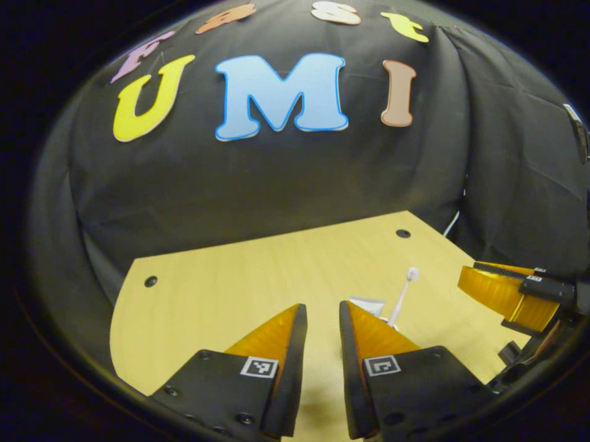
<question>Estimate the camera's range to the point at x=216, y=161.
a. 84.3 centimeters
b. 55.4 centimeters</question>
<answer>b</answer>
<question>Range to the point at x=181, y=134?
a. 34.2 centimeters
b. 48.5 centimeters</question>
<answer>b</answer>
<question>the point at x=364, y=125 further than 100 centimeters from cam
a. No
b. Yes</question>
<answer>a</answer>
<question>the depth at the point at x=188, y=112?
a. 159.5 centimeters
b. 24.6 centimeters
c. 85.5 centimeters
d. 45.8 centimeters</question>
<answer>d</answer>
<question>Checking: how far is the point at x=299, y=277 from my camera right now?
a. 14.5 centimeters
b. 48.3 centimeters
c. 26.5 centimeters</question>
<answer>b</answer>
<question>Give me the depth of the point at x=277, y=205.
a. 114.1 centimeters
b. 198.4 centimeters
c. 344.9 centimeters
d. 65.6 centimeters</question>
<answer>d</answer>
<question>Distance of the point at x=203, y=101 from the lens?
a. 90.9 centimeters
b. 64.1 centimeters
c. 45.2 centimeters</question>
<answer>c</answer>
